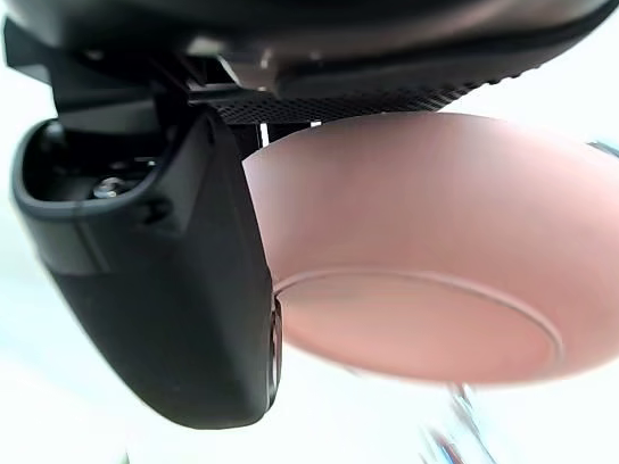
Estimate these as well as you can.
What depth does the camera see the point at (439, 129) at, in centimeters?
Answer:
Roughly 8.5 centimeters from the viewpoint.
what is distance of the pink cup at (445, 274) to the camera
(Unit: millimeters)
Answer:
About 83 millimeters.
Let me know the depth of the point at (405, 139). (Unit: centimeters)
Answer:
Roughly 8.7 centimeters.
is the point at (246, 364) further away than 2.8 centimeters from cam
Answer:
Yes
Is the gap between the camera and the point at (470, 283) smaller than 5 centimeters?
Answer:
No
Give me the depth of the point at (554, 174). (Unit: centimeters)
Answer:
About 8.3 centimeters.
